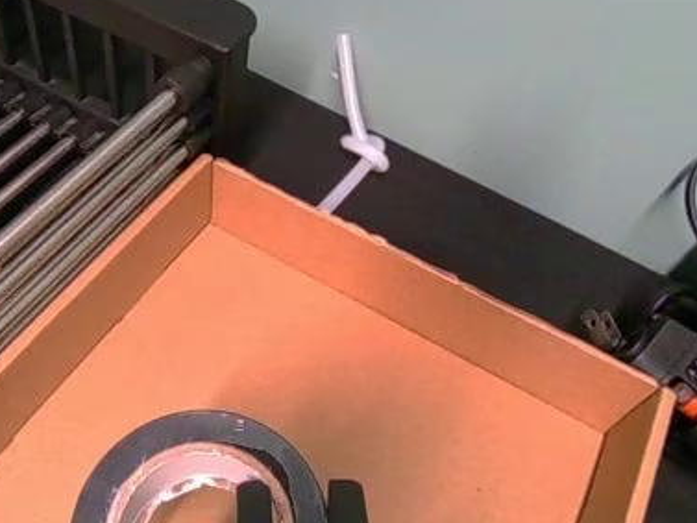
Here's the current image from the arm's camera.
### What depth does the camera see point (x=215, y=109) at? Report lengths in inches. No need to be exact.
11

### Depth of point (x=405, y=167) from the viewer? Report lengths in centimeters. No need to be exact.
37

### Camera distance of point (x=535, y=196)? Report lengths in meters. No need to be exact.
0.37

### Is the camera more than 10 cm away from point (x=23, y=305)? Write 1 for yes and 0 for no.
1

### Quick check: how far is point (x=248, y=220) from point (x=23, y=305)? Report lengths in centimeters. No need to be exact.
11

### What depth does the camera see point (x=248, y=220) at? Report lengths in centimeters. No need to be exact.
31

